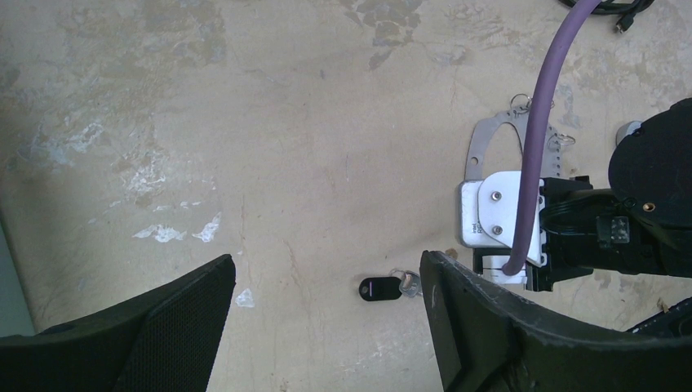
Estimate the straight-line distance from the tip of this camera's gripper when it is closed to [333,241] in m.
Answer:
0.191

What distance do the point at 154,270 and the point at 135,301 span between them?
0.242 m

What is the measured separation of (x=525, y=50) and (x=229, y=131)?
0.358 m

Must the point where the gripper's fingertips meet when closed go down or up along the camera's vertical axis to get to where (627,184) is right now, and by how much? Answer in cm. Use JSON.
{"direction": "up", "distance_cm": 3.1}

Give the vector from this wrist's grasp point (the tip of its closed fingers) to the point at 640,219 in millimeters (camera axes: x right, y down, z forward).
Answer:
(141, -15, 11)

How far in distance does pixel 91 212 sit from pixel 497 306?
0.337 meters

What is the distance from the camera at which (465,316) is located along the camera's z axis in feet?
0.340

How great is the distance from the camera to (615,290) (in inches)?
15.57

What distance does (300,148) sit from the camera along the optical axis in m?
0.347

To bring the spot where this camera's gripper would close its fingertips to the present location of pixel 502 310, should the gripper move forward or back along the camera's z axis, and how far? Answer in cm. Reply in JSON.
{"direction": "back", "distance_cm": 6.1}

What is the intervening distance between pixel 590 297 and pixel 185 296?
1.421 ft

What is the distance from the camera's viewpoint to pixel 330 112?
0.359m

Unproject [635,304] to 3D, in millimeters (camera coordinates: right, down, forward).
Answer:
(326, 121, 398)

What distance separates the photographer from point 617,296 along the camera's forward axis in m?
0.395

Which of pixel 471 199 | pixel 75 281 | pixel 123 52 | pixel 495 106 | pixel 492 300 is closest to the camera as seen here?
pixel 492 300

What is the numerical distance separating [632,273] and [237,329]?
0.991ft

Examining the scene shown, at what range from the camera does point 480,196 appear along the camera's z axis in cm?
20.7

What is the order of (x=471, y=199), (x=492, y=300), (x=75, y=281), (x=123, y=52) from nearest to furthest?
(x=492, y=300), (x=471, y=199), (x=75, y=281), (x=123, y=52)

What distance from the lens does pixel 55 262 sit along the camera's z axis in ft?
0.950

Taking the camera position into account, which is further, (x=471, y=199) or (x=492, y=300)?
(x=471, y=199)

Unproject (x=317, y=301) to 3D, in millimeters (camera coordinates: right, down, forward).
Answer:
(-32, 96, 327)

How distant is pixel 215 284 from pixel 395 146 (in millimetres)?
274

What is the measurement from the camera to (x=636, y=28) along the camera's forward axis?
1.525ft

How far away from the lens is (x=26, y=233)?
289 millimetres

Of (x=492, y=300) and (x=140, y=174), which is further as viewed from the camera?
(x=140, y=174)

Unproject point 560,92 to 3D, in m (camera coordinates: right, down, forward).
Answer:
(0.254, -0.129, 0.422)

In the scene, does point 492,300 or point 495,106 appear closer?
point 492,300
